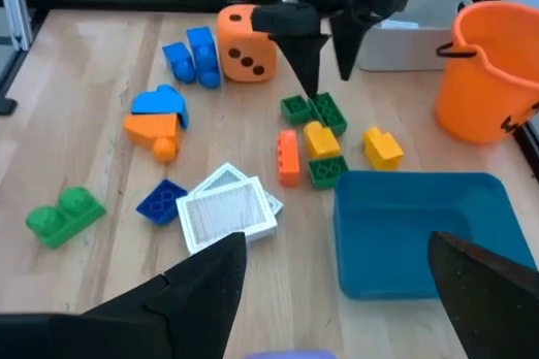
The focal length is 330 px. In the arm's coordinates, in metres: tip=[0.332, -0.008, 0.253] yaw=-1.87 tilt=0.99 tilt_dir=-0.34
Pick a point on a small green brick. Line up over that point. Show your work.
Small green brick: pixel (326, 168)
Where the gripper would land: (304, 348)
Gap right in the image ≈ 0.030 m
Gap up in the image ≈ 0.212 m
Image right, in the arm's axes = (cos(yaw), sin(yaw)) = (cos(-1.87), sin(-1.87)) = (-0.295, -0.956)
Image up, in the arm's axes = (-sin(yaw), cos(yaw)) = (0.956, -0.295)
Move = gap right × image right + gap up × image up = 0.030 × (-0.295, -0.956) + 0.212 × (0.956, -0.295) = (0.194, -0.091) m
Goal = tip + move = (0.332, -0.008) + (0.194, -0.091) = (0.526, -0.099) m
Length of the move = √(0.194² + (-0.091)²) = 0.214 m
Lined up before the move (within 0.02 m)? 0.214 ≥ 0.02, so no
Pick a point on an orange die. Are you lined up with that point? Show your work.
Orange die: pixel (246, 47)
Where the gripper would land: (304, 348)
Gap right in the image ≈ -0.081 m
Gap up in the image ≈ 0.368 m
Image right, in the arm's axes = (cos(yaw), sin(yaw)) = (cos(-1.87), sin(-1.87)) = (-0.295, -0.956)
Image up, in the arm's axes = (-sin(yaw), cos(yaw)) = (0.956, -0.295)
Move = gap right × image right + gap up × image up = -0.081 × (-0.295, -0.956) + 0.368 × (0.956, -0.295) = (0.376, -0.031) m
Goal = tip + move = (0.332, -0.008) + (0.376, -0.031) = (0.708, -0.039) m
Length of the move = √(0.376² + (-0.031)²) = 0.377 m
Lined up (within 0.02 m)? 0.377 ≥ 0.02, so no
